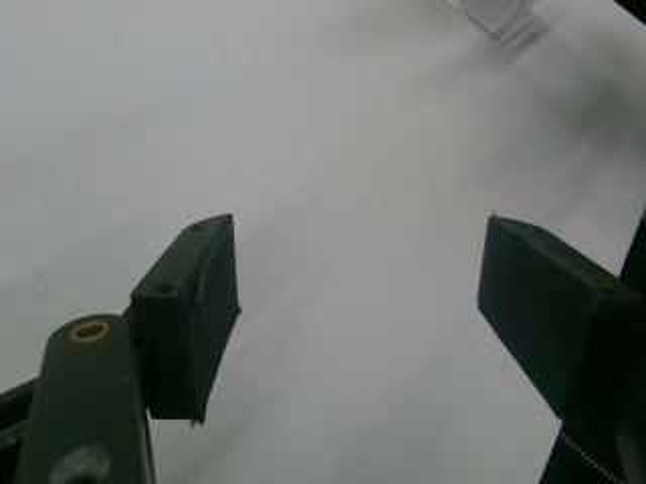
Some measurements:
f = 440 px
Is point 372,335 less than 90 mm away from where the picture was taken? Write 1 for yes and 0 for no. 0
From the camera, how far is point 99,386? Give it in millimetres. 54 mm
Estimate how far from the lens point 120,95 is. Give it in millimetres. 193 mm
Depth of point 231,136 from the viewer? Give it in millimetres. 205 mm
